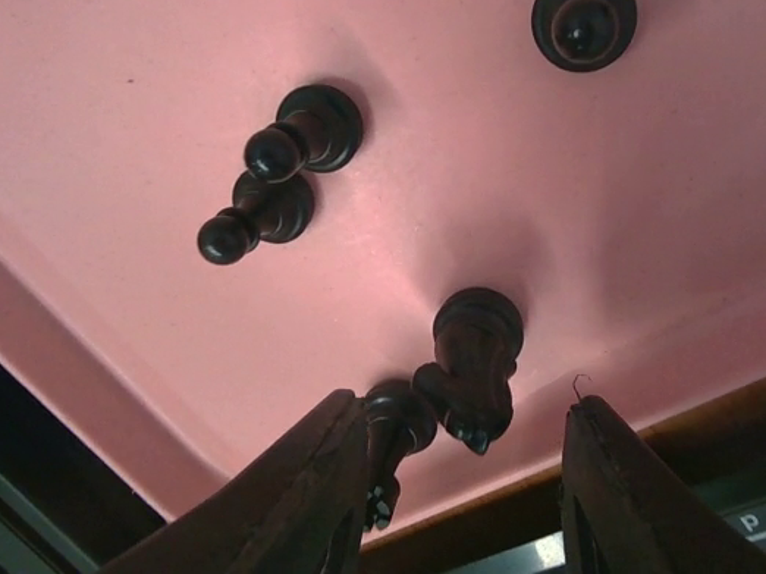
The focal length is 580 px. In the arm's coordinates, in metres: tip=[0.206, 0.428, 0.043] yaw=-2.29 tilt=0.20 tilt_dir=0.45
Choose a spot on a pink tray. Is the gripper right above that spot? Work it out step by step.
Pink tray: pixel (700, 213)
Where the gripper would land: (470, 424)
Offset right in the picture: about 0.035 m
Offset up in the picture: about 0.032 m
Picture right, in the arm's axes = (cos(yaw), sin(yaw)) = (cos(-2.29), sin(-2.29)) = (-0.659, -0.752)
Picture up, in the arm's axes = (-sin(yaw), cos(yaw)) = (0.752, -0.659)
Move = offset right * picture right + offset up * picture up = 0.035 * (-0.659, -0.752) + 0.032 * (0.752, -0.659) = (0.001, -0.047) m
Goal = tip + move = (0.206, 0.428) + (0.001, -0.047) = (0.207, 0.381) m
Distance to move = sqrt(0.001^2 + (-0.047)^2) = 0.047 m
Lined up (within 0.02 m)? 0.047 >= 0.02, so no
